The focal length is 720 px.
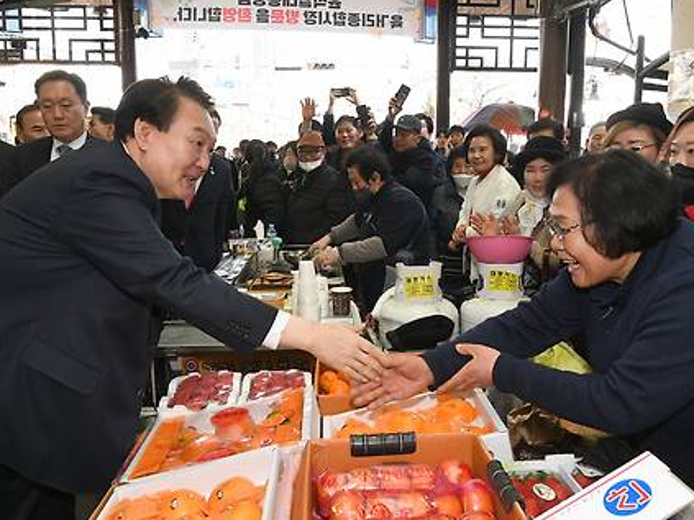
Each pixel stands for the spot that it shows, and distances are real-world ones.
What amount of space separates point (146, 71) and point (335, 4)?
142 inches

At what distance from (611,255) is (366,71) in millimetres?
11458

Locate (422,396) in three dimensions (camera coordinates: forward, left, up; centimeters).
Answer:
(230, -24, -43)

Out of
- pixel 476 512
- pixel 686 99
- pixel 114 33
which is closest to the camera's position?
pixel 476 512

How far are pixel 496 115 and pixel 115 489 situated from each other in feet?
27.2

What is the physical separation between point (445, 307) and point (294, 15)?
8.59 metres

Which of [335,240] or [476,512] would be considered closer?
[476,512]

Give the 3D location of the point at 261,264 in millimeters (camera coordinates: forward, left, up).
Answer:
(4777, 554, -33)

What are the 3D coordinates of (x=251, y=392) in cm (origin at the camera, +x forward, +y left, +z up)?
(246, 32, -45)

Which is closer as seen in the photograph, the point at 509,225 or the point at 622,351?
the point at 622,351

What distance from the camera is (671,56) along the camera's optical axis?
4971 millimetres

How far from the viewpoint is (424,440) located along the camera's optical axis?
1.72 meters

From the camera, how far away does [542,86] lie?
8170 millimetres

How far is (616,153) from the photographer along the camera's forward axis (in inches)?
62.5

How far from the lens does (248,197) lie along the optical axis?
22.0 ft

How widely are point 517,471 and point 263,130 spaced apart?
12.8 m

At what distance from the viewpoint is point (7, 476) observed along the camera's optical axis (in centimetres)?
192

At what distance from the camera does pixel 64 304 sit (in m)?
1.72

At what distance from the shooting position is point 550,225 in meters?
1.68

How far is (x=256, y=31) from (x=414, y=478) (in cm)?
1003

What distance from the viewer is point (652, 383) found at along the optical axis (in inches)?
57.5

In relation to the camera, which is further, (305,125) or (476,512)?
(305,125)

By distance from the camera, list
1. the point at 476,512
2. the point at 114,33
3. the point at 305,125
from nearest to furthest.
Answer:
the point at 476,512, the point at 305,125, the point at 114,33
